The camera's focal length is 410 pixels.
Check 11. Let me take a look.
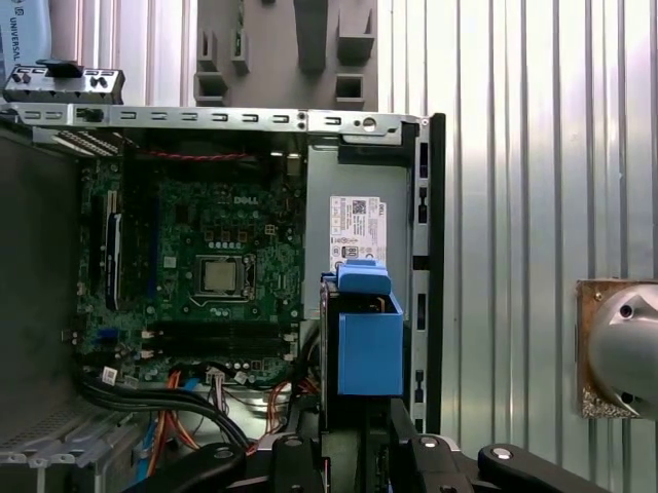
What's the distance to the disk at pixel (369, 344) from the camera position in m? 0.121
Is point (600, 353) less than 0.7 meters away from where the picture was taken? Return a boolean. true
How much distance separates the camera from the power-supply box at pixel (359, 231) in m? 0.308
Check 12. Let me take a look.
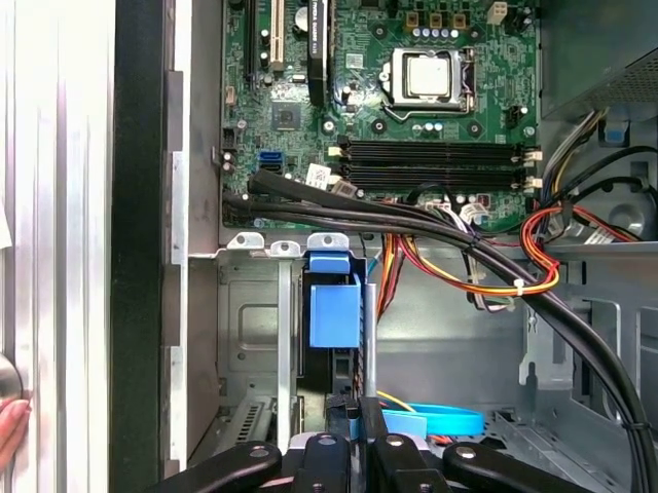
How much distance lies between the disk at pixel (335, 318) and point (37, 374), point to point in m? 0.287
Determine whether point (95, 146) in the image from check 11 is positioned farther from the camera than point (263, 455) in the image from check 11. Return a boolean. true
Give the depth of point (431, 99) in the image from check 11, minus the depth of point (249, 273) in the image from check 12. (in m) 0.152
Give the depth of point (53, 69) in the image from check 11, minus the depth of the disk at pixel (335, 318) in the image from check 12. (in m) 0.161
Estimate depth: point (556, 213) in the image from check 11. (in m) 0.474
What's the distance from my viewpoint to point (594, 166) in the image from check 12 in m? 0.300
